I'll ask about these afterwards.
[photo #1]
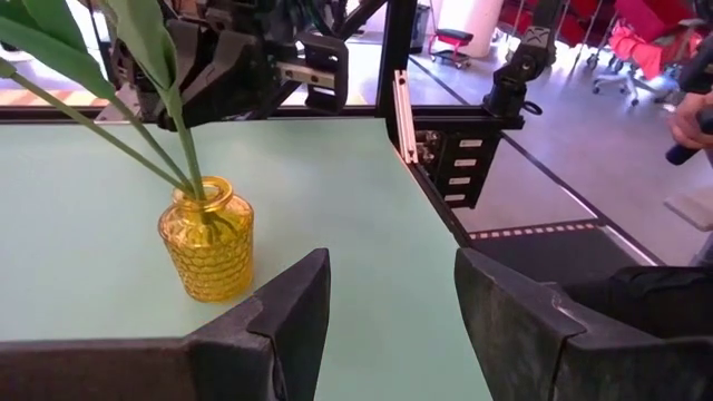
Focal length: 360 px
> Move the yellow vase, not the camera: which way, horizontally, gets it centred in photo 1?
right
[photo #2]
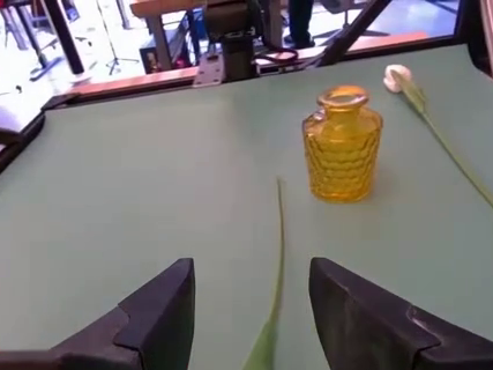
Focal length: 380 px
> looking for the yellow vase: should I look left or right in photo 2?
right
